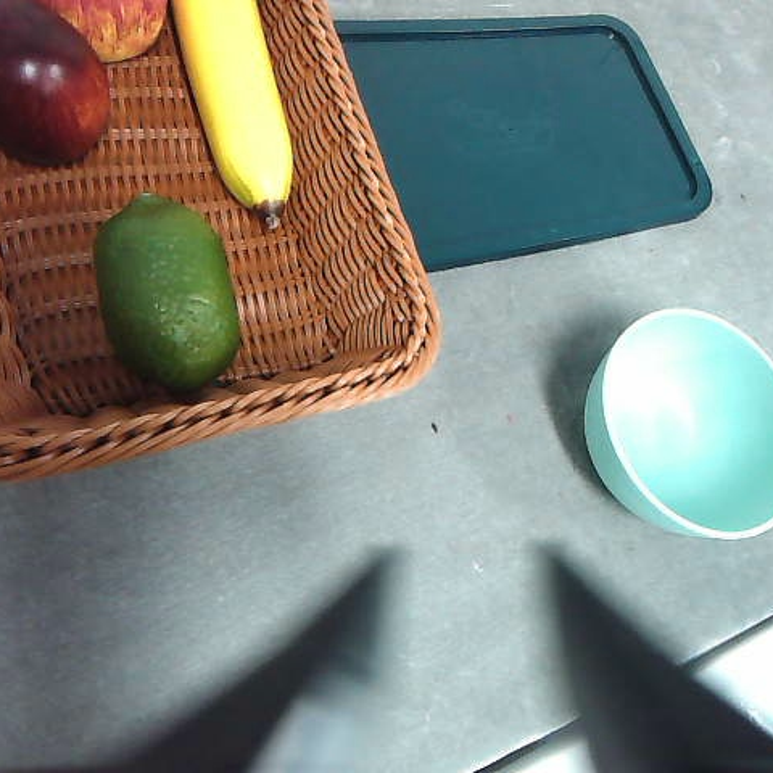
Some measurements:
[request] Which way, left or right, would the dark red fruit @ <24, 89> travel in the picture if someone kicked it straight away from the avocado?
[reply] left
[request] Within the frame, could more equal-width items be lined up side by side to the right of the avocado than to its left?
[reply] yes
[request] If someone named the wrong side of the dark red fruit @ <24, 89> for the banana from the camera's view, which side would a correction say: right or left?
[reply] right
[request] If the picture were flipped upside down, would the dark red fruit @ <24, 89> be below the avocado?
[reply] yes
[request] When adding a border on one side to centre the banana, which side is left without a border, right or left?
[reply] right
